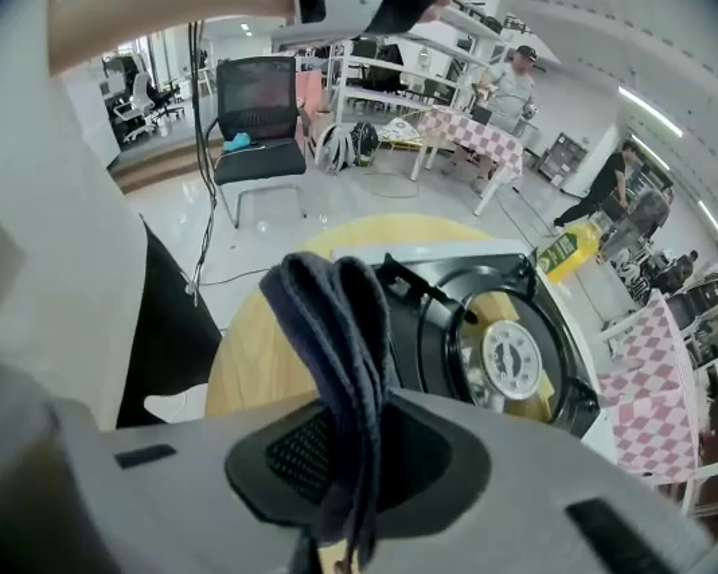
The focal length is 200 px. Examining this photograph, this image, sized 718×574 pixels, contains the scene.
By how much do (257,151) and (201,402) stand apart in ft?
4.491

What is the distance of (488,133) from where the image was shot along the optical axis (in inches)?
47.11

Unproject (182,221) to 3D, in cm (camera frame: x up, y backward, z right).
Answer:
(48.9, -118.1, -131.3)

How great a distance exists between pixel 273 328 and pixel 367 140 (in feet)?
6.898

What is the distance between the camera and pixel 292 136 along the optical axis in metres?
1.113

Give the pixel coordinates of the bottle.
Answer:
[569,248]

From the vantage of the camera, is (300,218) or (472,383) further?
(300,218)

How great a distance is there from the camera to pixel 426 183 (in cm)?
192.6

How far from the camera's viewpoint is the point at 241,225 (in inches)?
48.87

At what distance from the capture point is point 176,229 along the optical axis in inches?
44.73

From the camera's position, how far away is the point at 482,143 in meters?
1.275

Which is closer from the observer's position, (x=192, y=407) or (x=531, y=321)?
(x=531, y=321)

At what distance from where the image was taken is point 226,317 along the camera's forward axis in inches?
35.67

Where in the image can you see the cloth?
(332, 325)

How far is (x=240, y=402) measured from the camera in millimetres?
165

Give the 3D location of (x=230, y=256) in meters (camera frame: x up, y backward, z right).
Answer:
(0.188, -1.100, -0.779)

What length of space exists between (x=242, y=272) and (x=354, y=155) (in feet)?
4.951

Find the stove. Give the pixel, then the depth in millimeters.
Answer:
(492, 338), 149 millimeters

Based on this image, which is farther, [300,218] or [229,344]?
[300,218]

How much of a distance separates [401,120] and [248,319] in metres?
2.016
